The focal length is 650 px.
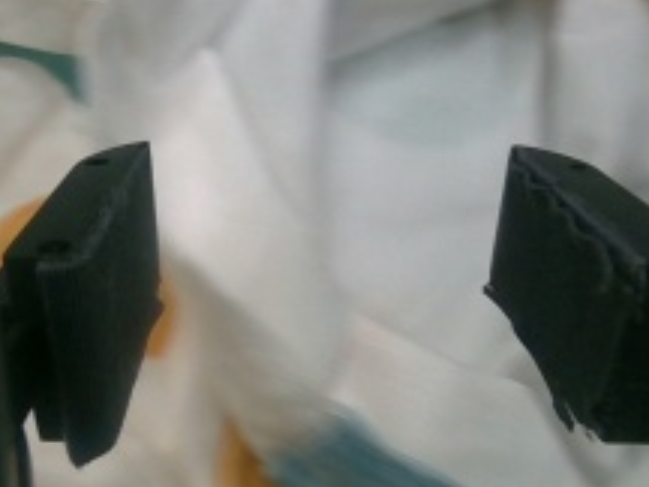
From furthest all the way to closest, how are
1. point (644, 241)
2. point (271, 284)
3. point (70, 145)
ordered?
1. point (70, 145)
2. point (271, 284)
3. point (644, 241)

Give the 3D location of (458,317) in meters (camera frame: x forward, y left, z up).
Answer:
(0.213, -0.043, -0.024)

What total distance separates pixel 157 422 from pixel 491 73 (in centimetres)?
19.5

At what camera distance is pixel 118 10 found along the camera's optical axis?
14.8 cm

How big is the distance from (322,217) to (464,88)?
0.094 metres

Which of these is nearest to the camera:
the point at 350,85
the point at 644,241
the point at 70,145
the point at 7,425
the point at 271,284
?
the point at 7,425

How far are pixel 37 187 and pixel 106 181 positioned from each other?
104 millimetres

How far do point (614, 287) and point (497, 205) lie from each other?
0.529ft

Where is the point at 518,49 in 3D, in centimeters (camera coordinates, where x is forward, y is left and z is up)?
(27.9, -8.0, 8.1)

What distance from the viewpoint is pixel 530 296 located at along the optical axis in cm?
10.6

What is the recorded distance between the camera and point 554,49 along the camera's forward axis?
10.22 inches

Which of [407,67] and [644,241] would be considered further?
[407,67]

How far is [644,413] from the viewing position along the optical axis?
8.8 cm

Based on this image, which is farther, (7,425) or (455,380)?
(455,380)

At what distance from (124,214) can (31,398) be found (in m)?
0.028

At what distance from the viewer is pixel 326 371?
0.159m

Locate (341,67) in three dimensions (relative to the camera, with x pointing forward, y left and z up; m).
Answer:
(0.252, -0.006, 0.067)

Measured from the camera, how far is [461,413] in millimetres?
168

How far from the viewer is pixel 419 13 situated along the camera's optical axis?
25.8cm

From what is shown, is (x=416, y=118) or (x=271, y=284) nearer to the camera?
(x=271, y=284)

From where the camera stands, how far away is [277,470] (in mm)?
137

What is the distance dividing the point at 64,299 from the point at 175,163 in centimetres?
10.4

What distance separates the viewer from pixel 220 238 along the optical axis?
161 mm
